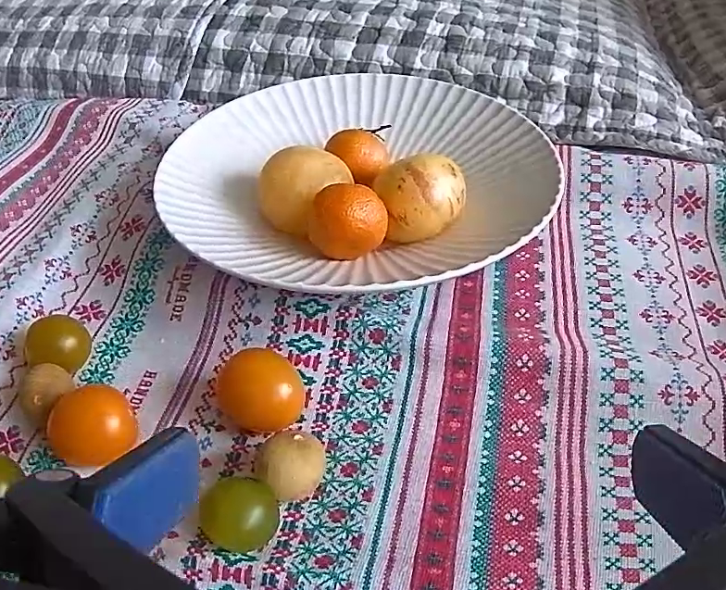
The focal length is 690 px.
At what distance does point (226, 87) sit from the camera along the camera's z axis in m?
0.480

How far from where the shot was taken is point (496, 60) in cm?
44.2

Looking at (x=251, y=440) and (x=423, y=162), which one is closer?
(x=251, y=440)

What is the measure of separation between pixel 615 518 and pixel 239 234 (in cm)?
22.0

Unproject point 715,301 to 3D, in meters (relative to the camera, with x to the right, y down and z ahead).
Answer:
(0.181, 0.004, 0.323)

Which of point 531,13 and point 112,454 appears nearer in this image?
point 112,454

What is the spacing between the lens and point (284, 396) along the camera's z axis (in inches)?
10.51

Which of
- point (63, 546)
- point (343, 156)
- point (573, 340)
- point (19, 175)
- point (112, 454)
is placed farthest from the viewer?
point (19, 175)

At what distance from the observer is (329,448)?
27.2 centimetres

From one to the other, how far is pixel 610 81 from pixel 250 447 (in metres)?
0.327

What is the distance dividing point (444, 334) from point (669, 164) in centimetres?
19.0

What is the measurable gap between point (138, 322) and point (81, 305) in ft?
0.120

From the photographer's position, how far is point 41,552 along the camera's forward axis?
0.074 m

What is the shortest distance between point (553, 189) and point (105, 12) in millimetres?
392

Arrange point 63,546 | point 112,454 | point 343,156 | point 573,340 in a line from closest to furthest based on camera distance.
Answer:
point 63,546 → point 112,454 → point 573,340 → point 343,156

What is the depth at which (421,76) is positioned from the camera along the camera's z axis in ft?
1.479

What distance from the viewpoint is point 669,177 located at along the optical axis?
370 millimetres

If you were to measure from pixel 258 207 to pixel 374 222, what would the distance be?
0.082 meters

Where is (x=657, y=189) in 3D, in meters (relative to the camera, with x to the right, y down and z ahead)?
(0.171, -0.061, 0.372)

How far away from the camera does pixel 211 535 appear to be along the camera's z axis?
0.743 ft

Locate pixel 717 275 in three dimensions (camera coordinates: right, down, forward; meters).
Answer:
(0.190, -0.010, 0.337)

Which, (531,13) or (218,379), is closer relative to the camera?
(218,379)

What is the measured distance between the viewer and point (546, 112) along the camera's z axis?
1.372 feet
